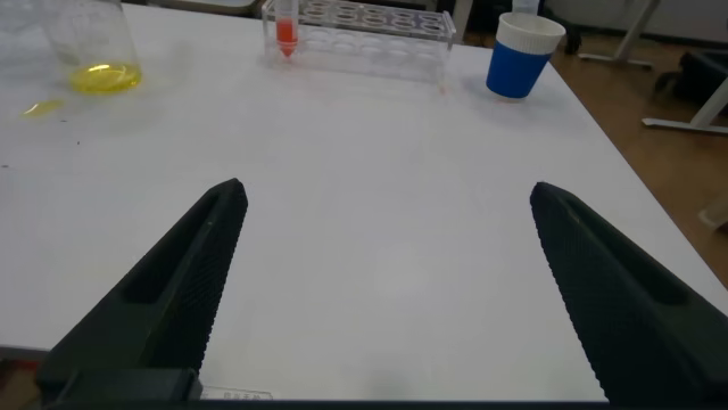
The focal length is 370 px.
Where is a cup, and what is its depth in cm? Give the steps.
Pixel: (529, 34)
Edges: (494, 50), (546, 61)
Span in pixels = sqrt((546 - 494)^2 + (61 - 50)^2) = 53 px
Actual span: about 6.3 cm
Depth = focal length * actual span / span in pixels = 370 * 6.3 / 53 = 44.0 cm
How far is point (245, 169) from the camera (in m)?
0.34
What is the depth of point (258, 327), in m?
0.24
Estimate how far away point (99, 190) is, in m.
0.31
